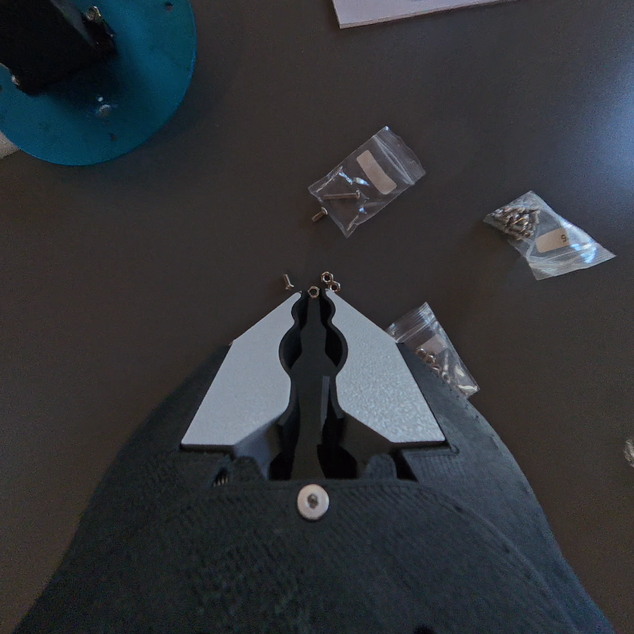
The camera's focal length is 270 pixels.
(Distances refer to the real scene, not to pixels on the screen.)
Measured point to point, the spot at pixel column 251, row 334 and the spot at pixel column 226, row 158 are 12 centimetres apart.
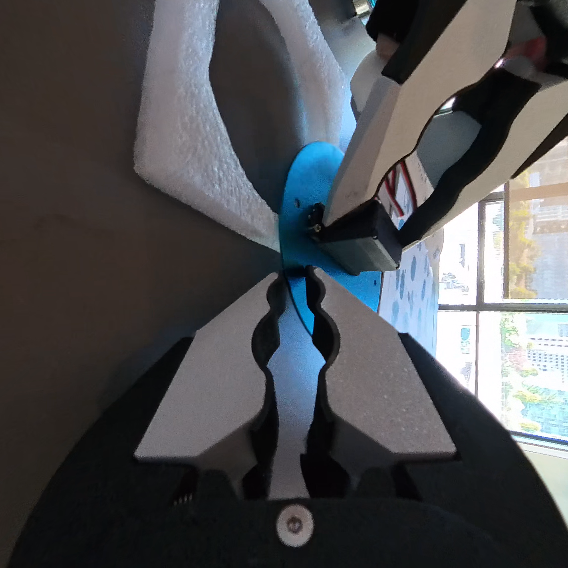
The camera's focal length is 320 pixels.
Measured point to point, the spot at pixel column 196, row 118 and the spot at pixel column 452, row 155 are 13 centimetres apart.
